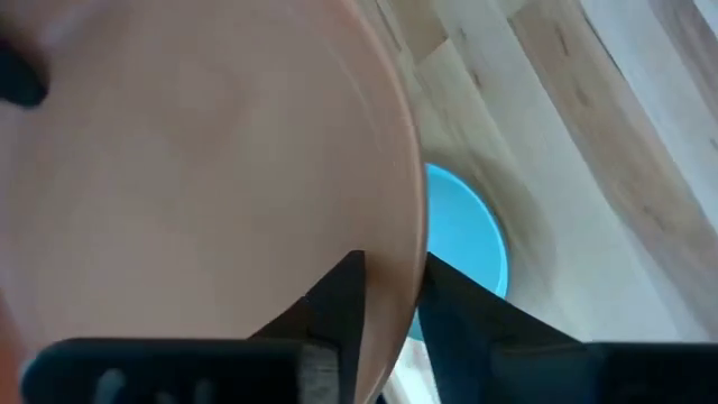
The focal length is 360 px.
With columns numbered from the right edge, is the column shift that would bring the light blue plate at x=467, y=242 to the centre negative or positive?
positive
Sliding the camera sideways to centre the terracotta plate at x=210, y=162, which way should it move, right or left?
left
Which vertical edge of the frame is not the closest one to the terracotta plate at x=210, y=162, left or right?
right
